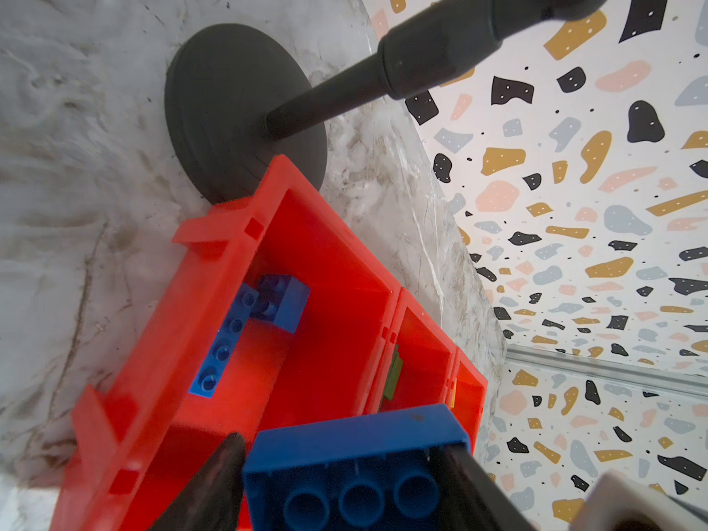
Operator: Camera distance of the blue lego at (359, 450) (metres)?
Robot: about 0.077 metres
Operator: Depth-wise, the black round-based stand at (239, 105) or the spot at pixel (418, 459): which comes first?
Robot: the spot at pixel (418, 459)
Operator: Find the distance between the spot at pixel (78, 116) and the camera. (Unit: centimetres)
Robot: about 13.4 centimetres
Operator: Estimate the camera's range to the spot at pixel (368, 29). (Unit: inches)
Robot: about 11.9 inches
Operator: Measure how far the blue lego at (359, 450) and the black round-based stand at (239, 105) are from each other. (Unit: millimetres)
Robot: about 183 millimetres
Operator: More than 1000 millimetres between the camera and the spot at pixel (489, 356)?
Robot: no
